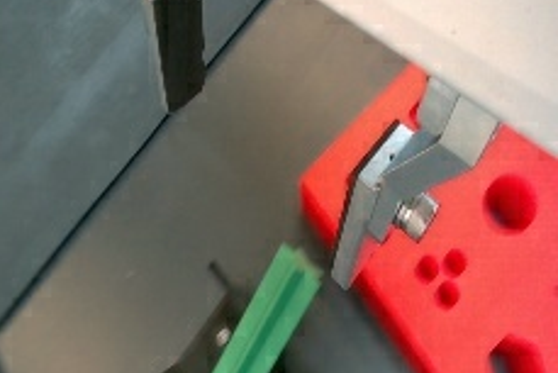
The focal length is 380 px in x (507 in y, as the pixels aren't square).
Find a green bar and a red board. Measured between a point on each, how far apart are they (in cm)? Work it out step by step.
Green bar: pixel (288, 288), depth ≈ 26.3 cm
Red board: pixel (476, 296), depth ≈ 28.4 cm
Gap in the image plane ≈ 14.4 cm
Depth gap = 28.4 - 26.3 = 2.1 cm
Straight-line distance = sqrt(gap in the image plane^2 + depth gap^2) = sqrt(14.4^2 + 2.1^2) = 14.6 cm
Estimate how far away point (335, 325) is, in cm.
34.9
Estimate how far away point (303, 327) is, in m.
0.354
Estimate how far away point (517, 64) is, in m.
0.060
